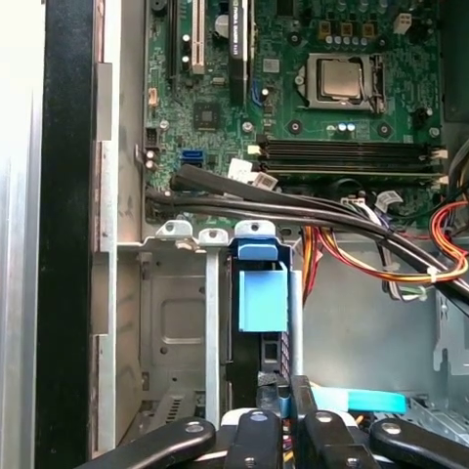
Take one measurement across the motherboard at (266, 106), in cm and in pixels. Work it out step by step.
Real size ≈ 24.4 cm
Edge pixels: (146, 106), (440, 106)
Size in pixels = 440 − 146 = 294 px
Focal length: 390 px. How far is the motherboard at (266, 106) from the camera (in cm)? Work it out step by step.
Depth = focal length × real size / size in pixels = 390 × 24.4 / 294 = 32.4 cm
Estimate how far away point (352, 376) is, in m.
0.33
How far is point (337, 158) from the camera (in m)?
0.31
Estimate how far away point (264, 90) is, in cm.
30.2
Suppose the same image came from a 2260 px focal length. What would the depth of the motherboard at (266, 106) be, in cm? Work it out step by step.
Depth = focal length × real size / size in pixels = 2260 × 24.4 / 294 = 187.6 cm
